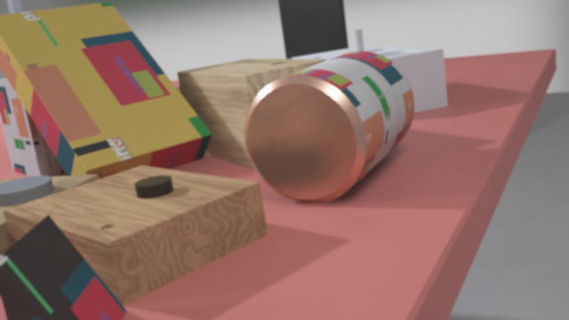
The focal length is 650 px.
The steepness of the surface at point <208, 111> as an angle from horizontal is 90 degrees.
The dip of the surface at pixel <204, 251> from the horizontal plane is 90 degrees.
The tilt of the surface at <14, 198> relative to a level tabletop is 90 degrees.
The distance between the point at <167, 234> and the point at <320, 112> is 11.0 cm.
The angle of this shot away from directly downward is 76 degrees.
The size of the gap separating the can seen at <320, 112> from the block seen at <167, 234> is 3.2 cm.
